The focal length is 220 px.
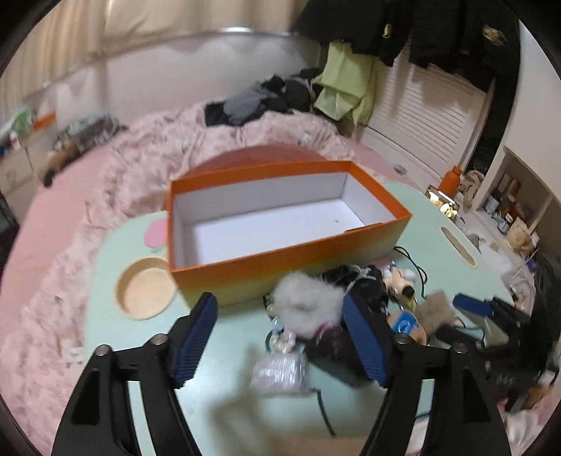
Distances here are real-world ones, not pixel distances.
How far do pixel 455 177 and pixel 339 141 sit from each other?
1.607 feet

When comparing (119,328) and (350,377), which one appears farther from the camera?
(119,328)

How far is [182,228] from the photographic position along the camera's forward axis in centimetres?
24.8

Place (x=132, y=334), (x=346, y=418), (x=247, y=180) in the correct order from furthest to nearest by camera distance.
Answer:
(x=247, y=180) → (x=132, y=334) → (x=346, y=418)

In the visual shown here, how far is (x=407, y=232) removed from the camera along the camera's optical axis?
290 mm

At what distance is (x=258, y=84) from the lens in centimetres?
98.7

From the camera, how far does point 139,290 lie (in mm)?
200

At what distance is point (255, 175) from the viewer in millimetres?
248

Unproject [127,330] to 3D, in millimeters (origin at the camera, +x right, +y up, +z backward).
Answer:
(-148, -89, -157)

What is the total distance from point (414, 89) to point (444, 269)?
36.01 inches

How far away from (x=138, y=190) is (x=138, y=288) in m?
0.366

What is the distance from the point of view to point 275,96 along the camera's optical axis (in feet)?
3.129

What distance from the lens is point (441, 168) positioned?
2.314ft

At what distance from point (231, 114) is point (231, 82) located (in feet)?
1.270

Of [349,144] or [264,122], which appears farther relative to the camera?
[349,144]

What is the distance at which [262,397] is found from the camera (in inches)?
5.33

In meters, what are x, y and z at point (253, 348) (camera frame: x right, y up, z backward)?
(-0.023, -0.092, -0.165)
